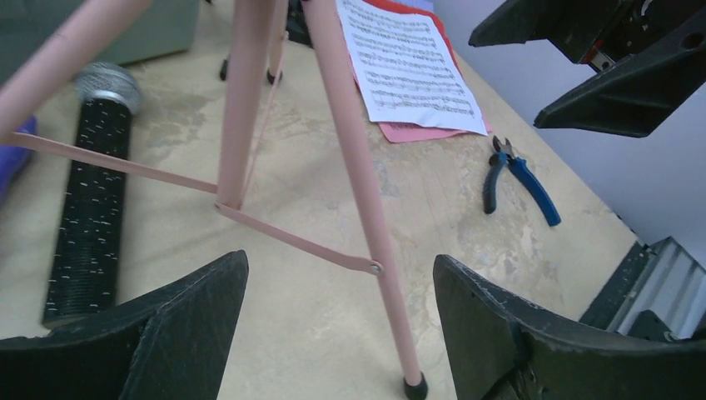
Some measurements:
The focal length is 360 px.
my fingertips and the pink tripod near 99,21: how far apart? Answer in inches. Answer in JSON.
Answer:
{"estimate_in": 5.6}
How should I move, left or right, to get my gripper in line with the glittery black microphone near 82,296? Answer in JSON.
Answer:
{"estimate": "left"}
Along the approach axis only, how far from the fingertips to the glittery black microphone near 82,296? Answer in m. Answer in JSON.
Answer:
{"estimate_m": 0.027}
